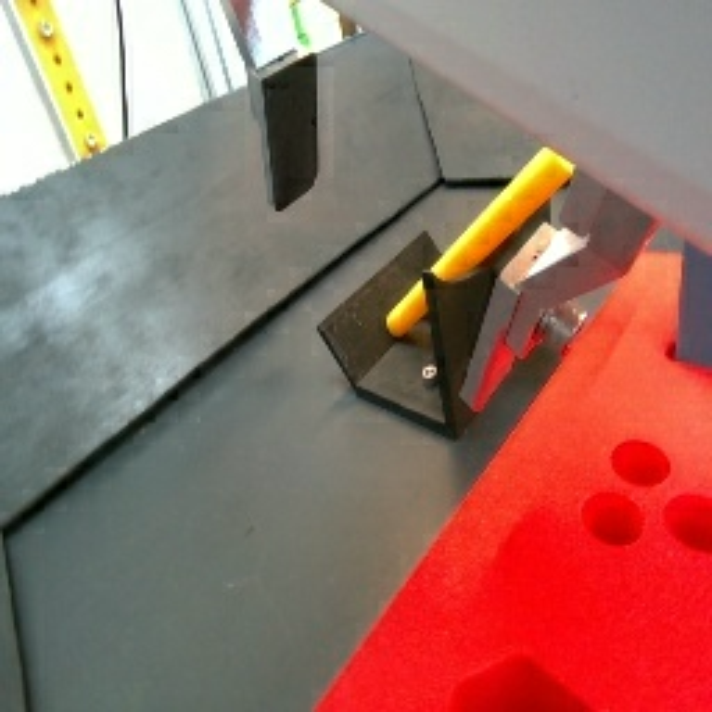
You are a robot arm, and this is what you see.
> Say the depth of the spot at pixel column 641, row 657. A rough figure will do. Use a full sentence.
Along the camera's viewing axis, the spot at pixel column 641, row 657 is 0.10m out.
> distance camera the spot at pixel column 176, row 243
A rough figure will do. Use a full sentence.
The picture puts the spot at pixel column 176, row 243 at a depth of 0.40m.
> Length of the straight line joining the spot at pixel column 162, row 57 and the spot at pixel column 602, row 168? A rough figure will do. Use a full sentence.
A straight line from the spot at pixel column 162, row 57 to the spot at pixel column 602, row 168 would be 0.59m long.
